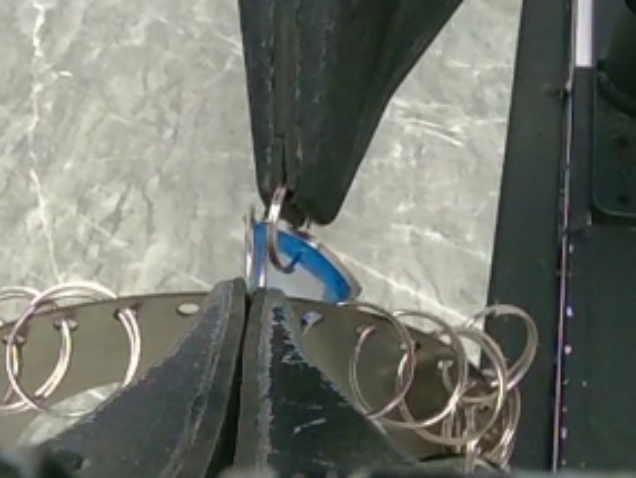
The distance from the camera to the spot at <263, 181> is 14.8cm.
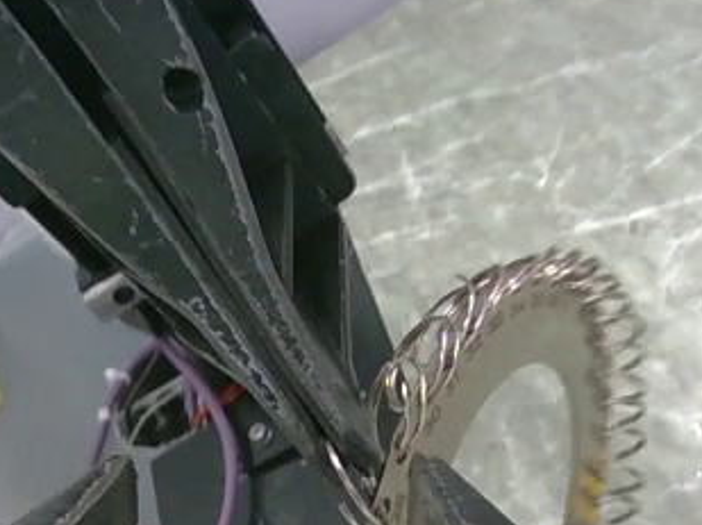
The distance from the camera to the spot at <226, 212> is 17.5cm.
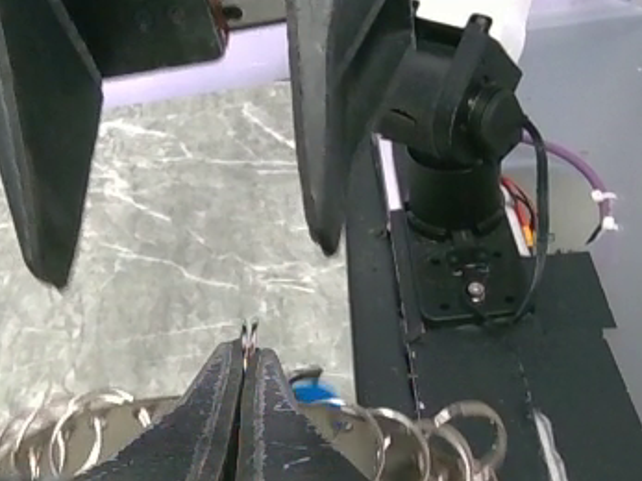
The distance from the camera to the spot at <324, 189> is 15.2cm.
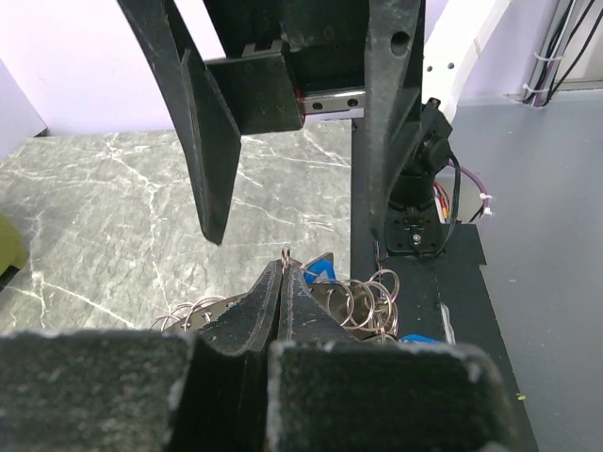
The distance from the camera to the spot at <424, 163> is 41.3cm.
